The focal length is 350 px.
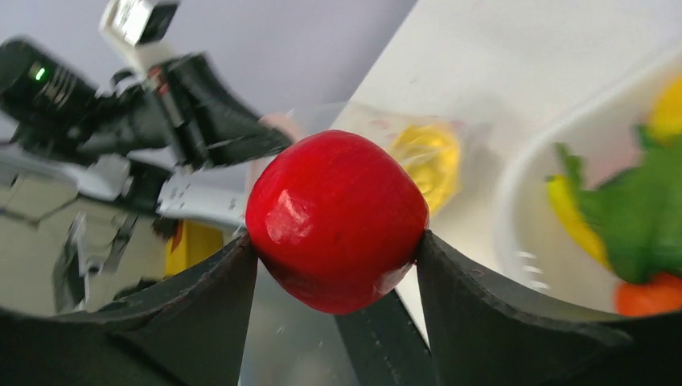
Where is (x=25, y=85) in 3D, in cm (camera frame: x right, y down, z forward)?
(-23.4, -8.1, 26.0)

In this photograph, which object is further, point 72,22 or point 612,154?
point 72,22

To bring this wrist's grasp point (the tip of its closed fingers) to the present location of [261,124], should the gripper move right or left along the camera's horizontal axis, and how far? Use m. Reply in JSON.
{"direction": "left", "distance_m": 0.069}

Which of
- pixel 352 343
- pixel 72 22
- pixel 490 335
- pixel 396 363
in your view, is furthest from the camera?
pixel 72 22

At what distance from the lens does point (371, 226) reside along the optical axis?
0.376 feet

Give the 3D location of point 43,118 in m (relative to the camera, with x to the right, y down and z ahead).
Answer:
(-0.237, -0.060, 0.278)

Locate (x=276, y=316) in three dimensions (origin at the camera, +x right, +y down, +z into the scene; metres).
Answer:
(-0.133, 0.269, 0.755)

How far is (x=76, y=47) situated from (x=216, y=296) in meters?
0.782

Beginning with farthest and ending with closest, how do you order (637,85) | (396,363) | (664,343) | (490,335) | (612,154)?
(396,363)
(612,154)
(637,85)
(490,335)
(664,343)

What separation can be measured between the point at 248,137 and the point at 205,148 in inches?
1.60

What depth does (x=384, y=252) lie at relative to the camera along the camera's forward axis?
11.8 cm

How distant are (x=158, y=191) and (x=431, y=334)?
58.6cm

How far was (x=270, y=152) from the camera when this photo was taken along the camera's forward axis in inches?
13.22

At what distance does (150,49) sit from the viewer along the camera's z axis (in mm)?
295

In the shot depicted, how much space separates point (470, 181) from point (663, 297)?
0.975 feet

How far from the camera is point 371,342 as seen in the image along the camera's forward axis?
0.520m

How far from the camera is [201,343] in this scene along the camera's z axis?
0.081 metres

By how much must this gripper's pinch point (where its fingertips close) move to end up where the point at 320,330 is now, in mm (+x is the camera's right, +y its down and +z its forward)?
(-29, 231, 474)

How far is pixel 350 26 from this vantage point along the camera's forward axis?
772mm

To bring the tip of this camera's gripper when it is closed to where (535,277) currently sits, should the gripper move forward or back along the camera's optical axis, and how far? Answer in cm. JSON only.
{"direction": "forward", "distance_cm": 9.4}

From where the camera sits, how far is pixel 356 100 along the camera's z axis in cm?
78.1

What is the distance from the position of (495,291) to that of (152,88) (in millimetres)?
297

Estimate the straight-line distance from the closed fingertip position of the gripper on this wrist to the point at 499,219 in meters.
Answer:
0.174

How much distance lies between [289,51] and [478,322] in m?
0.785

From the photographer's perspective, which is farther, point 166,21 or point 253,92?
point 253,92

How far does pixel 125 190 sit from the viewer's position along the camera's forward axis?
22.58 inches

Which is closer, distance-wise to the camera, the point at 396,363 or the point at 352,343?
the point at 396,363
